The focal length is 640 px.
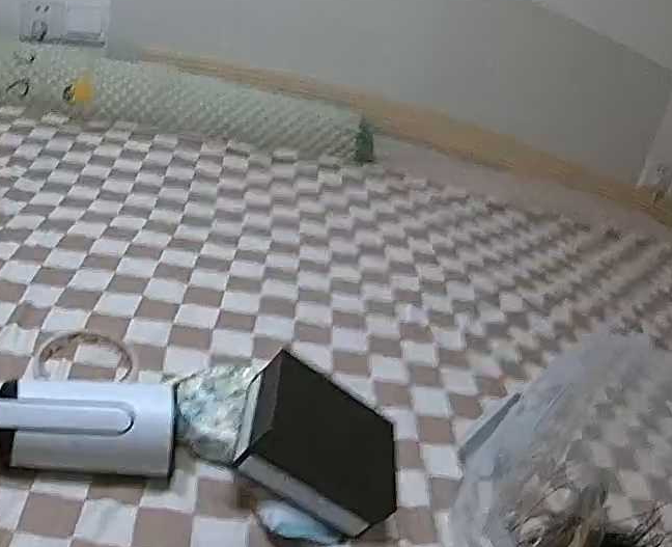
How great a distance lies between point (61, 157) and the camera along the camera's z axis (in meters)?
0.888

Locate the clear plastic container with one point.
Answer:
(616, 434)

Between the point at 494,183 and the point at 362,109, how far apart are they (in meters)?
0.291

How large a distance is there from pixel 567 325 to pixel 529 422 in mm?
605

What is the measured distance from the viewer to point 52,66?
3.357 feet

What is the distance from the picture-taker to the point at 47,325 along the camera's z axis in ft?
1.774

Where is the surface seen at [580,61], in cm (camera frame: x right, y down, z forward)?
(53.3, -45.4, 124.0)

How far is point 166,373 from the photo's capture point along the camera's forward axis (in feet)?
1.742

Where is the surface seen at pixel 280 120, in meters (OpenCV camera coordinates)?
(-0.087, -0.268, 1.109)

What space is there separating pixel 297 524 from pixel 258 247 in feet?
1.405

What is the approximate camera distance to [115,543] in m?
0.367

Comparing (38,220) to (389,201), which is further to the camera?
(389,201)

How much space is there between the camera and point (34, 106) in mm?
1005

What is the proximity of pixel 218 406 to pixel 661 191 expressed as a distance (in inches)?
51.77

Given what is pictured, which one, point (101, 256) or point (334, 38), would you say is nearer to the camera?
point (101, 256)

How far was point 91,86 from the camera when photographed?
1035 millimetres

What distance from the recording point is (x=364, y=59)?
120.2cm

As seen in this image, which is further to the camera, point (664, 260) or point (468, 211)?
point (664, 260)
